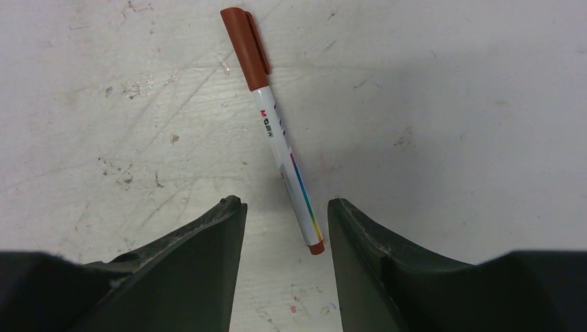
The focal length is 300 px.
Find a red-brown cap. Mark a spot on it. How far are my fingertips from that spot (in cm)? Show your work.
Where the fingertips would meet: at (285, 202), depth ~ 14.9 cm
Red-brown cap: at (239, 22), depth ~ 15.0 cm
Ahead = object depth - fingertip depth = 15.0 - 14.9 = 0.1 cm
Right of the fingertips ~ -2.3 cm
Down from the fingertips ~ -9.0 cm
Total distance = sqrt(ahead**2 + right**2 + down**2) = sqrt(0.1**2 + (-2.3)**2 + (-9.0)**2) = 9.3 cm
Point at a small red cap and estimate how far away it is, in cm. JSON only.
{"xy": [316, 249], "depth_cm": 17.8}
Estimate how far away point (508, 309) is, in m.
0.033
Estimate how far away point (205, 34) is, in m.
0.161
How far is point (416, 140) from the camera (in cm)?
16.9
